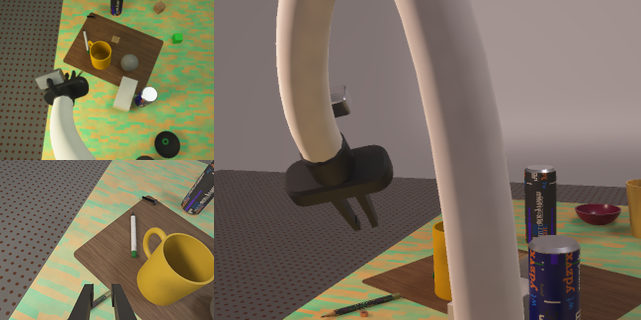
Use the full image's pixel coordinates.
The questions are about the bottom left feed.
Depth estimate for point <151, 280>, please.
25.0 centimeters
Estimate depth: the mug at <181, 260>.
28.6 centimeters
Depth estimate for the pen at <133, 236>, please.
34.1 centimeters
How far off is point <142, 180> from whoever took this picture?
48.3 centimeters
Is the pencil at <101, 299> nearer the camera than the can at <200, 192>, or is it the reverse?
The pencil
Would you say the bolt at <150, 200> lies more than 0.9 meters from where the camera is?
No
